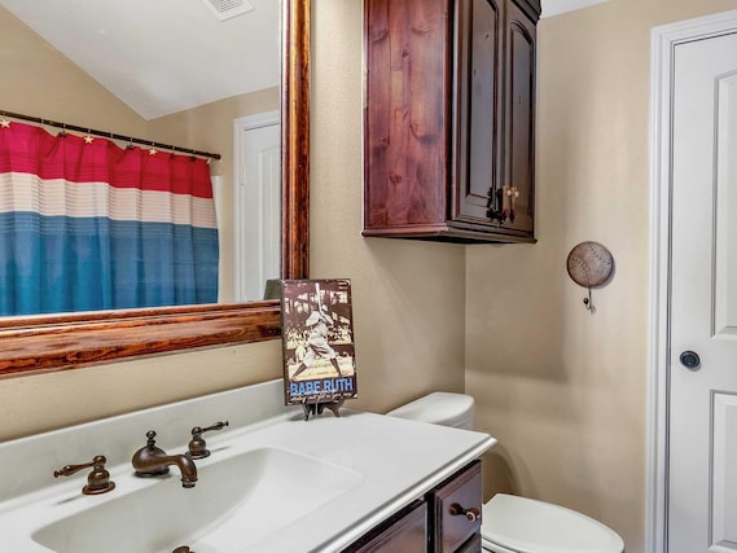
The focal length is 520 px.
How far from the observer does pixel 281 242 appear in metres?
1.39

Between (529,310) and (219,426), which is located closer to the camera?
(219,426)

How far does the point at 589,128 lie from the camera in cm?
200

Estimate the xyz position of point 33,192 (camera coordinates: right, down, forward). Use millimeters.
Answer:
(-600, -151, 939)

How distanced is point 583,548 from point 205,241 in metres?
1.44

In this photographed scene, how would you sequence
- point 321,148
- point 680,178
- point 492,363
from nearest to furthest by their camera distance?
point 321,148
point 680,178
point 492,363

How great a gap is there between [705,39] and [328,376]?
5.73 feet

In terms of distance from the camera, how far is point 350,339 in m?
1.42

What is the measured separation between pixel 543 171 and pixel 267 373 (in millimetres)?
1417

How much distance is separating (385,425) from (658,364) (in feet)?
3.90

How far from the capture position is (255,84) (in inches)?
53.0

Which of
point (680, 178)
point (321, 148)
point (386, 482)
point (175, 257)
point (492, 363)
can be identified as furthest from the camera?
point (492, 363)

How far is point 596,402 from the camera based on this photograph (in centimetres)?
202

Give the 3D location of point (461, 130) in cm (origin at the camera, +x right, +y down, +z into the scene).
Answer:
(27, -43, 150)

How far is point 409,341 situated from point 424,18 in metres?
1.06

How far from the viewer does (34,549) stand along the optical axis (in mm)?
729

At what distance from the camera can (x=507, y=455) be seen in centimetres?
225

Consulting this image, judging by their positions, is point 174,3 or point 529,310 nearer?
point 174,3

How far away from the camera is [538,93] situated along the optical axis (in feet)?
6.92

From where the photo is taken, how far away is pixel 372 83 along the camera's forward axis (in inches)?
63.7

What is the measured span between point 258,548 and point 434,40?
1340 mm

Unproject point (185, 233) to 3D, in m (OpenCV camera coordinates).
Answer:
(-0.41, -0.10, 1.18)

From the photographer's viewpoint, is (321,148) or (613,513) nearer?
(321,148)
